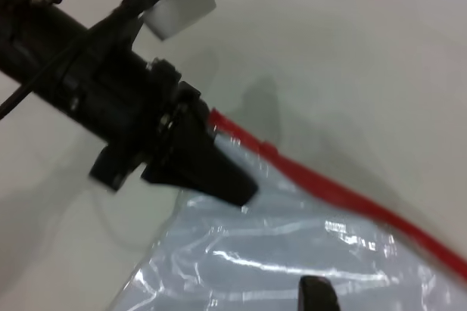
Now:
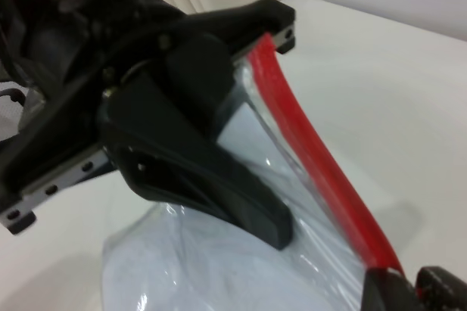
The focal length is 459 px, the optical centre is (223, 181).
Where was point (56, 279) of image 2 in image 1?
[22, 222]
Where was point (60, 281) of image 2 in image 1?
[29, 223]
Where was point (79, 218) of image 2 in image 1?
[20, 167]
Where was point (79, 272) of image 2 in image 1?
[44, 210]
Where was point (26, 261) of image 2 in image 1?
out of view
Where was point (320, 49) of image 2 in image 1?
out of view
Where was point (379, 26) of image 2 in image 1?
out of view
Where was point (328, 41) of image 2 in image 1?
out of view
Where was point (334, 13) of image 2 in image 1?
out of view
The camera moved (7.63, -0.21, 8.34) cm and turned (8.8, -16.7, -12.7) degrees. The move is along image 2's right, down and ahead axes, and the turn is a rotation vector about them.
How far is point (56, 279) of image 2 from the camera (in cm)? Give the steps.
Match in image 1: (22, 222)
Lens distortion: small
With the camera's turn undone = (22, 222) rotated by (-8.8, 16.7, 12.7) degrees = (153, 260)
Shift in x = 153 - 56 = 97 px
Pixels from centre = 153 - 223 = -70 px
Depth = (focal length × move right - pixels from centre × move ahead) / shift = (459 × 7.63 - (-70) × 8.34) / 97 = (3502.17 - (-583.8)) / 97 = 4085.97 / 97 = 42.1 cm
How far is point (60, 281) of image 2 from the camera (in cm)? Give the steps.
Match in image 1: (29, 223)
Lens distortion: small
With the camera's turn undone = (29, 223) rotated by (-8.8, 16.7, 12.7) degrees = (158, 262)
Shift in x = 158 - 60 = 98 px
Pixels from centre = 158 - 223 = -65 px
Depth = (focal length × move right - pixels from centre × move ahead) / shift = (459 × 7.63 - (-65) × 8.34) / 98 = (3502.17 - (-542.1)) / 98 = 4044.27 / 98 = 41.3 cm
